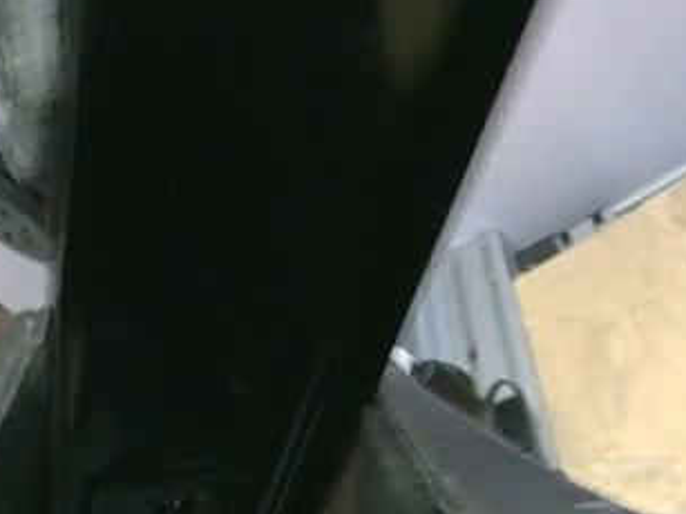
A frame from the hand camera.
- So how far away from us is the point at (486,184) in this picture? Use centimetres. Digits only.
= 83.3
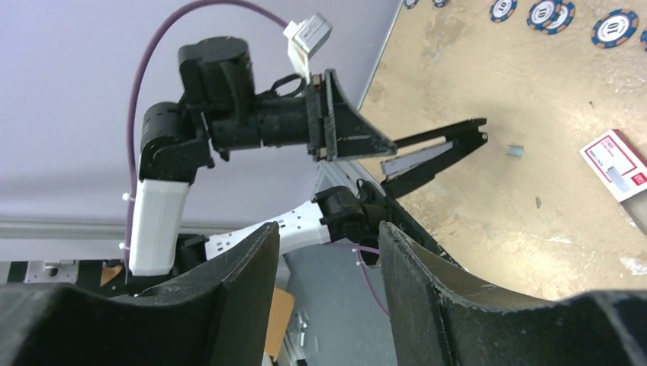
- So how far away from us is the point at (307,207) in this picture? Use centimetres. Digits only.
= 54.5
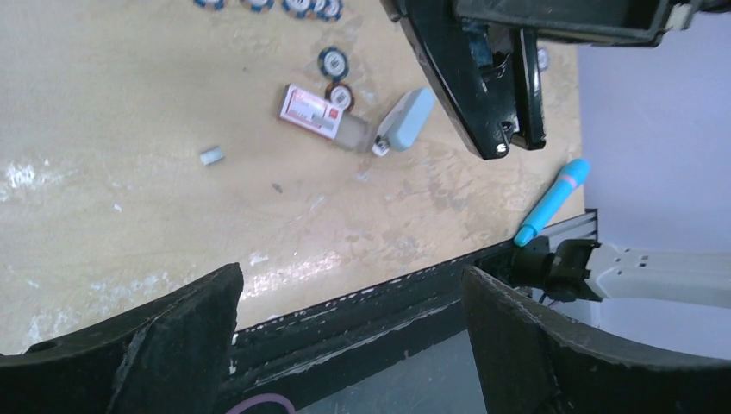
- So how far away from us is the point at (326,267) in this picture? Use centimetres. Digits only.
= 44.2
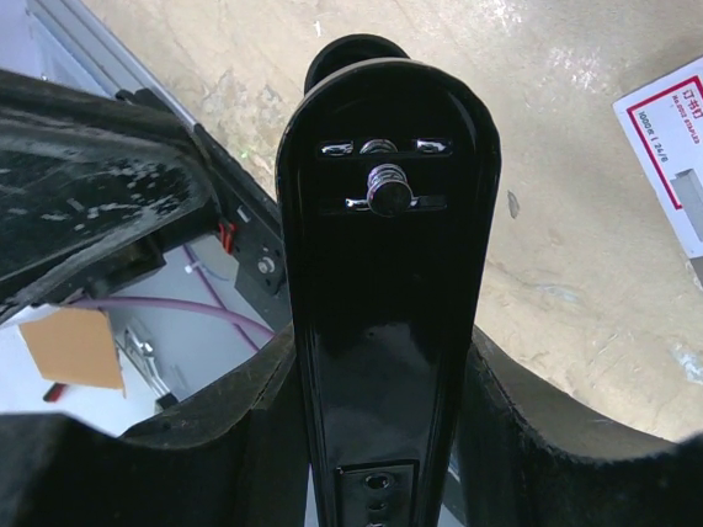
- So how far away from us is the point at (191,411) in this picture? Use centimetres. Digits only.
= 8.4
